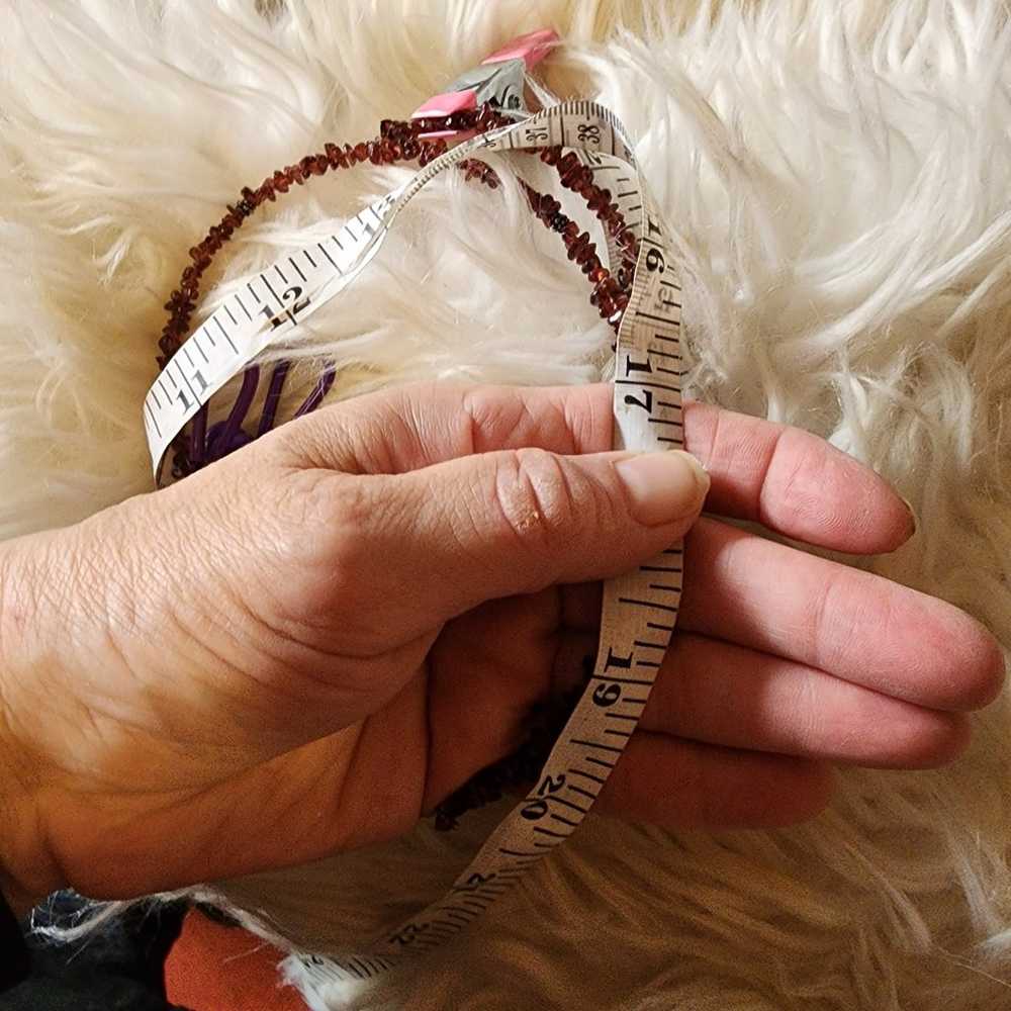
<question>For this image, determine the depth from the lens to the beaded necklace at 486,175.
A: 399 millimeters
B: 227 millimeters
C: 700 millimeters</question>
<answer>A</answer>
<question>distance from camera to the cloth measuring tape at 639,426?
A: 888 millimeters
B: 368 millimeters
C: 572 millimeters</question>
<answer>B</answer>
